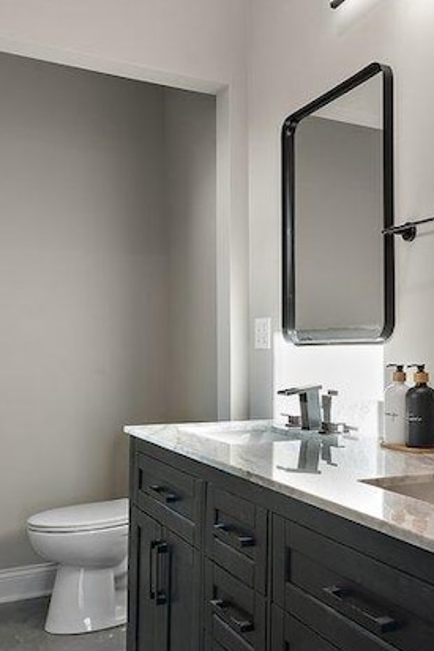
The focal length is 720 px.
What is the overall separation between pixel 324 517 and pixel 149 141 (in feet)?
9.40

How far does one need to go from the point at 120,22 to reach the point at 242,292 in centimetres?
108

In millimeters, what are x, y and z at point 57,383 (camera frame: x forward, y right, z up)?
(3448, -735, -277)

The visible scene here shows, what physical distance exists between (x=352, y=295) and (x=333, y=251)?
201 mm

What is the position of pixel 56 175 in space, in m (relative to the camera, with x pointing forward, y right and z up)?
(3.48, -0.74, 0.70)

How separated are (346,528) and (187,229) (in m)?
2.53

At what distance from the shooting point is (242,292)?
285 centimetres

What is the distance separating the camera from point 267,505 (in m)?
1.37

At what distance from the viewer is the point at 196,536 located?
5.58 feet

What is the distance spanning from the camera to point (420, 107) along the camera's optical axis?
1.85 m

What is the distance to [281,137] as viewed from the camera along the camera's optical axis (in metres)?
2.59

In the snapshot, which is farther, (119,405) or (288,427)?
(119,405)

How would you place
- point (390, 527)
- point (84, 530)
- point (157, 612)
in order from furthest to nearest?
point (84, 530), point (157, 612), point (390, 527)

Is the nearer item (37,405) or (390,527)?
(390,527)

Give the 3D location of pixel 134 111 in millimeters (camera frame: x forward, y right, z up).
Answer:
(3675, -397, 1067)

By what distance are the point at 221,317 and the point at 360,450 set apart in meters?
1.20

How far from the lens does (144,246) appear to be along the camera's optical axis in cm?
366

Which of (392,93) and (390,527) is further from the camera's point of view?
(392,93)

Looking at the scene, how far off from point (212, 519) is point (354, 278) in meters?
0.87

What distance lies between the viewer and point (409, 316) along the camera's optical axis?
6.14ft

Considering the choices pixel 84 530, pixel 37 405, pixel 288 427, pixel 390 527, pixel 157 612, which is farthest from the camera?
pixel 37 405

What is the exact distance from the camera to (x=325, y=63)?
2327mm

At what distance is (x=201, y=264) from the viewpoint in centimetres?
335
